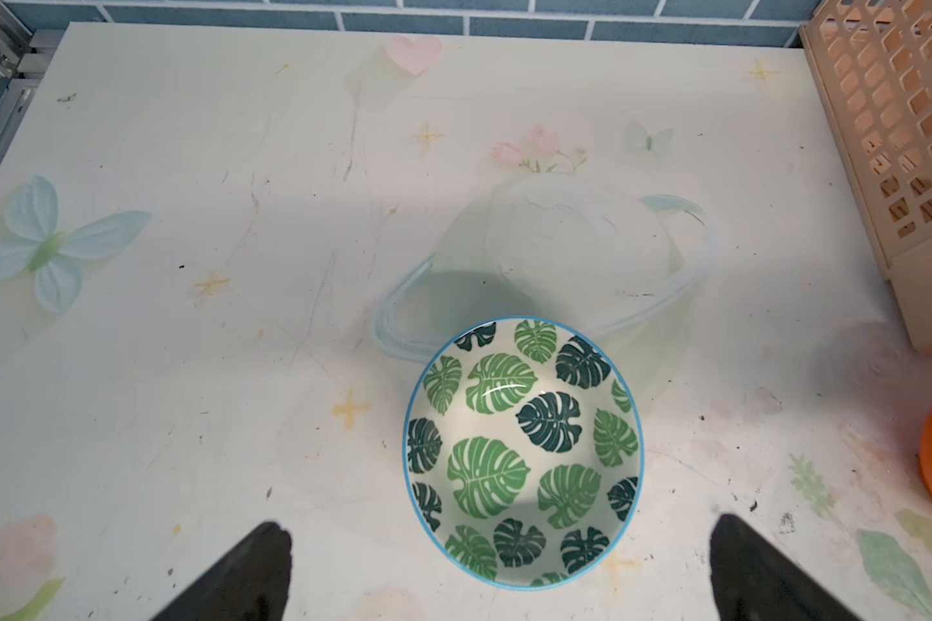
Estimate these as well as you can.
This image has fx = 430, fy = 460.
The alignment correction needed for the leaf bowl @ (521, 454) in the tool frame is 1.3 cm to the right and 12.3 cm down.
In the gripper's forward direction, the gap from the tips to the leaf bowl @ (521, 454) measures 12.5 cm.
